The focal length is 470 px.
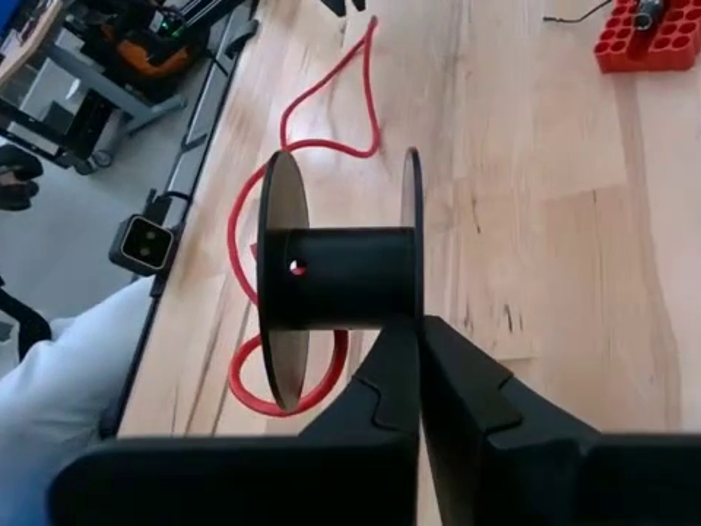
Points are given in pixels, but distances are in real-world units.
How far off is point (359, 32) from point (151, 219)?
27.1 centimetres

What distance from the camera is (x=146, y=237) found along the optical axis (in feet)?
1.51

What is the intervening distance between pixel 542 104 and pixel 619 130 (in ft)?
0.17

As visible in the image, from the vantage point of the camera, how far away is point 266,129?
474 mm

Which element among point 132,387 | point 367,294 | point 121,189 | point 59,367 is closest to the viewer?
point 367,294

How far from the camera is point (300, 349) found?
13.8cm

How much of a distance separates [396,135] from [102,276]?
272.7cm

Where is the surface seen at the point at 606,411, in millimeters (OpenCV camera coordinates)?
(103, 60, 187)

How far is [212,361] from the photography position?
14.57 inches

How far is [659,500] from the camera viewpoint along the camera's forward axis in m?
0.04

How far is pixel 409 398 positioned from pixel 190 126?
2.97m

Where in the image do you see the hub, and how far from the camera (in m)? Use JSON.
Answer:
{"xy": [298, 269], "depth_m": 0.121}

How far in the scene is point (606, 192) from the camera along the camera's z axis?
225 mm

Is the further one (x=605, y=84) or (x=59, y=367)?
(x=59, y=367)

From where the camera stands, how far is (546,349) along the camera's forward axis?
0.698 feet

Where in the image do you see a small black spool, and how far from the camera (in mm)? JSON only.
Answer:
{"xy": [338, 278], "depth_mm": 119}

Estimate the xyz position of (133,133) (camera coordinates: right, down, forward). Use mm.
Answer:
(-1528, -912, 3372)

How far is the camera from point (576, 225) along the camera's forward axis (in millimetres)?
228

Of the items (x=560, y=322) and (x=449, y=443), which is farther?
(x=560, y=322)
